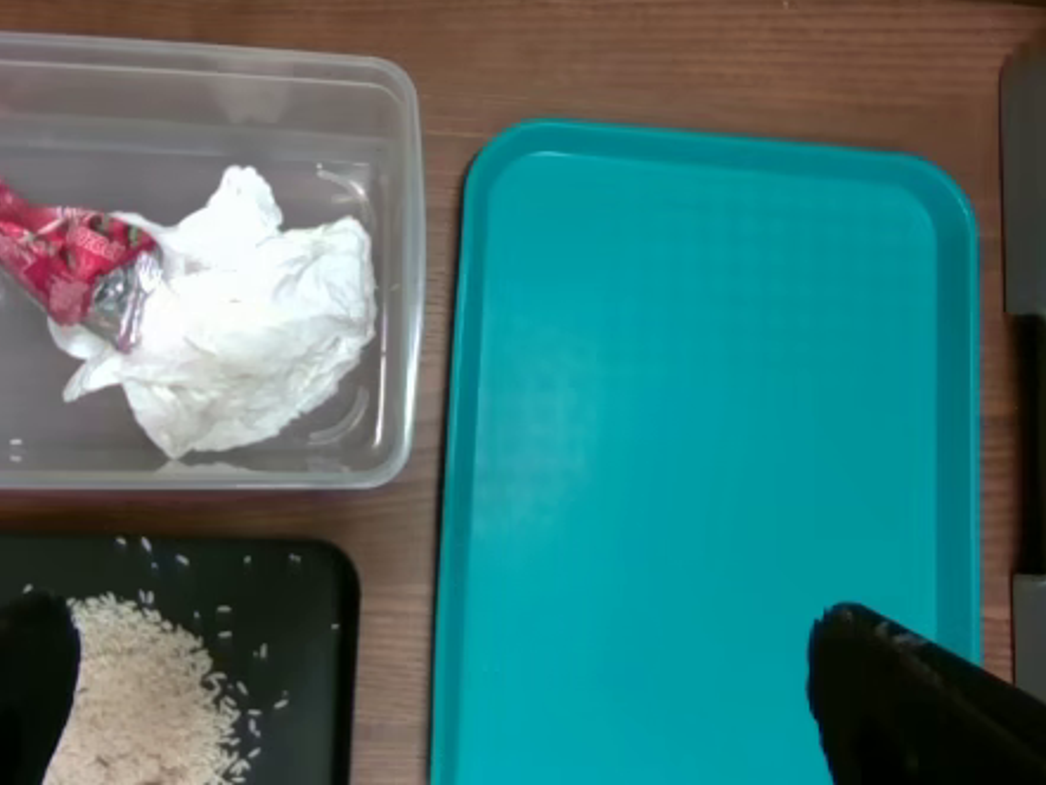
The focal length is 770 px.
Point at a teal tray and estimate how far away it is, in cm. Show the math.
Location: (711, 462)
Edge pixels: (448, 451), (975, 471)
Span in pixels = √((975 − 448)² + (471 − 451)²) = 527 px
True span ≈ 30.1 cm
Distance = focal length × true span / span in pixels = 770 × 30.1 / 527 = 44.0 cm
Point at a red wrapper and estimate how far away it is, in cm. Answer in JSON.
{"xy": [57, 244], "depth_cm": 36.4}
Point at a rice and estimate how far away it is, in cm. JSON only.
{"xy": [152, 722], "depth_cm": 38.7}
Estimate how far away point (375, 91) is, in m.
0.34
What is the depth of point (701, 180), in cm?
44.8
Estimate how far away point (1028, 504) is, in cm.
45.1
